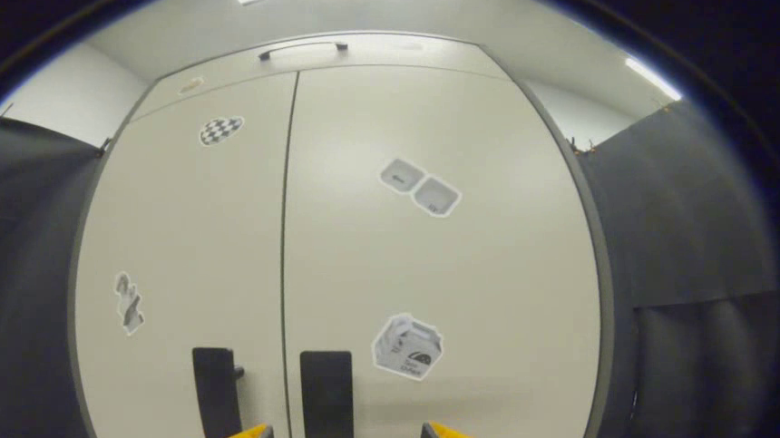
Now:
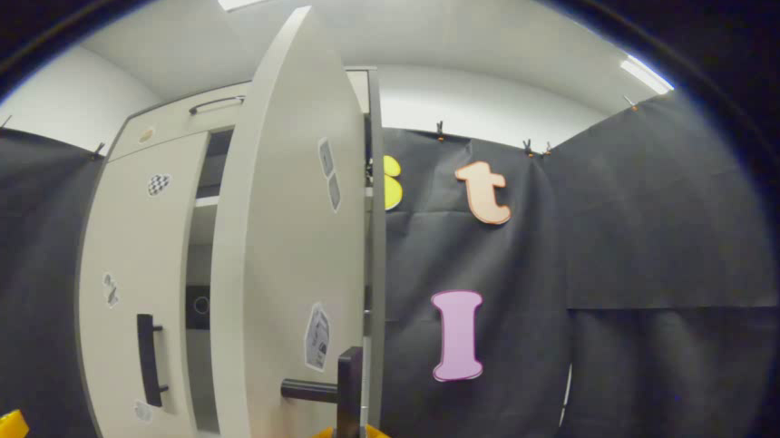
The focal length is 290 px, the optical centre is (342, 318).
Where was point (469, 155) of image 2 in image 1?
hidden
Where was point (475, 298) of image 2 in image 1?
hidden
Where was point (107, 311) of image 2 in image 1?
[127, 338]
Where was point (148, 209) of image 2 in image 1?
[204, 161]
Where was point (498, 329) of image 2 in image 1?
hidden
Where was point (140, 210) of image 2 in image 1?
[187, 166]
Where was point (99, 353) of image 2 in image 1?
[118, 407]
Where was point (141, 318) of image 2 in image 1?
[211, 354]
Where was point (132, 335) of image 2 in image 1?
[182, 381]
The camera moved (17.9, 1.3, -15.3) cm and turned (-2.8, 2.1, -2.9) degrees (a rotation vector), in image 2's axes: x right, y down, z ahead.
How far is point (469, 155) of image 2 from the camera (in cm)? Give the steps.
In image 1: hidden, so can't triangulate
Depth by eye ≈ 87.4 cm
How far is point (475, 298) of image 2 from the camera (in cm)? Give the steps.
In image 1: hidden, so can't triangulate
Depth by eye ≈ 87.7 cm
